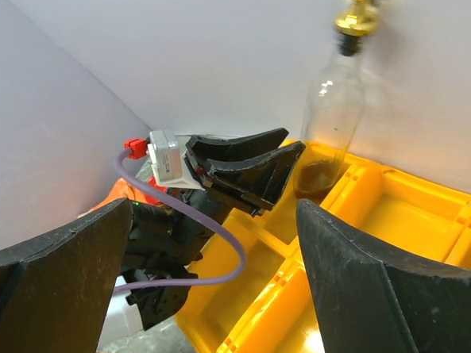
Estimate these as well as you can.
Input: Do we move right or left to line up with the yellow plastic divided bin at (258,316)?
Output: right
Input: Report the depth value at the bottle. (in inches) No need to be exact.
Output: 14
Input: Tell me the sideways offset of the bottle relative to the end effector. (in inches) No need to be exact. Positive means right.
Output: 5
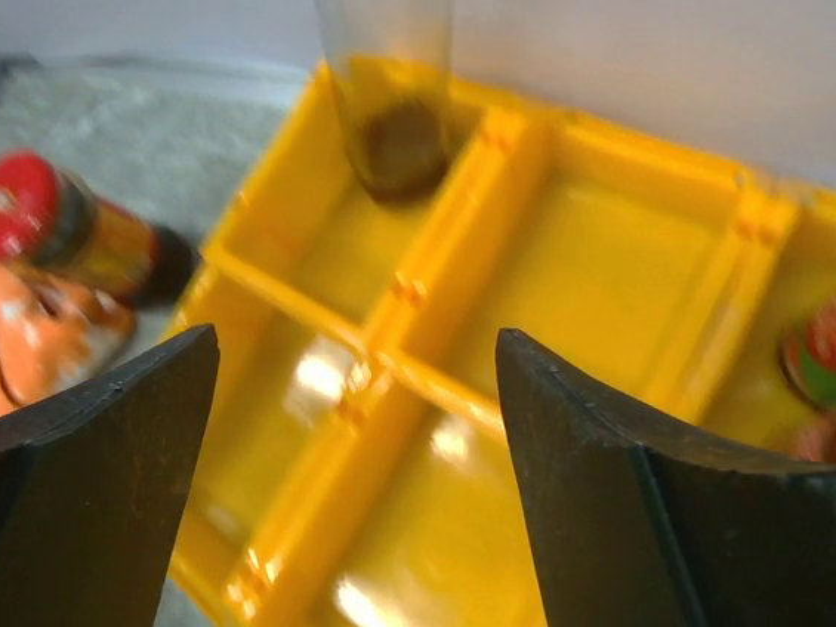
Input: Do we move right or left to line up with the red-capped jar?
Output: left
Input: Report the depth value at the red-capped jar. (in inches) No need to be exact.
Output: 12
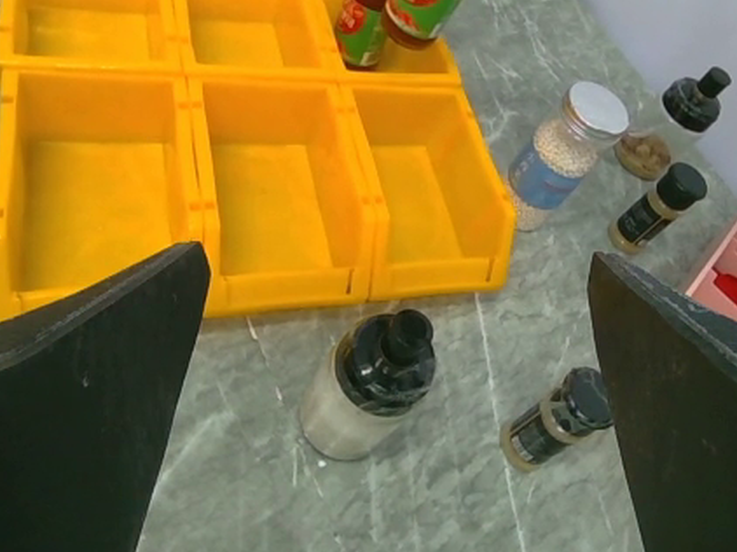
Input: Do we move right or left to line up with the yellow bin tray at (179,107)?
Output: left
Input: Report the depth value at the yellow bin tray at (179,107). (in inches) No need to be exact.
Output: 19
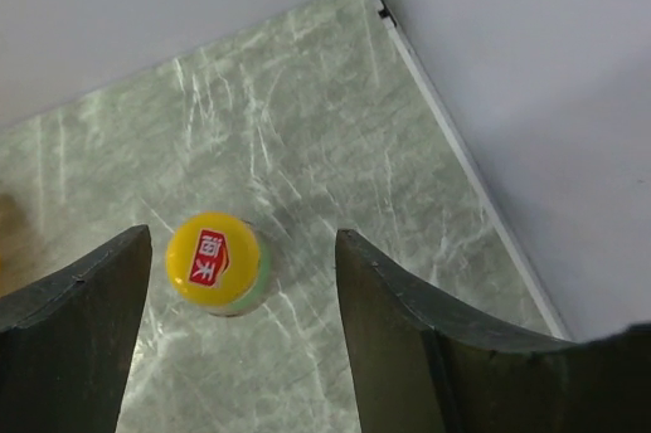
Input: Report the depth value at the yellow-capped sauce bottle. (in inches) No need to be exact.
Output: 7
